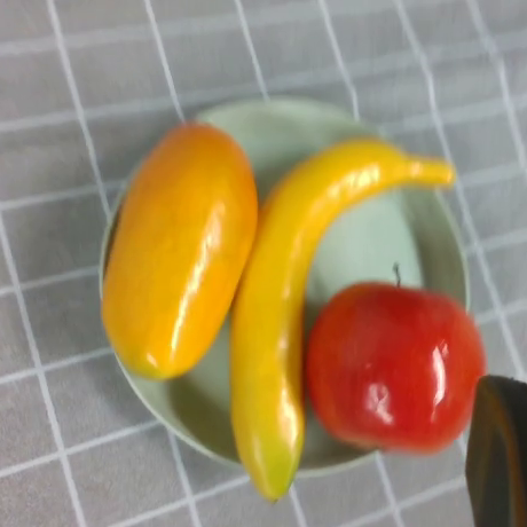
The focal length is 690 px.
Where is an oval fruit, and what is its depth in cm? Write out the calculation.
Position in the image: (185, 231)
Edge pixels: (137, 374), (218, 129)
Apparent size = √((218 - 137)² + (374 - 129)²) = 258 px
Actual size ≈ 12.2 cm
Depth = focal length × actual size / apparent size = 690 × 12.2 / 258 = 32.6 cm
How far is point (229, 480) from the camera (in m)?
0.354
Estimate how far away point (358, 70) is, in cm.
41.9
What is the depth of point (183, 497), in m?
0.347
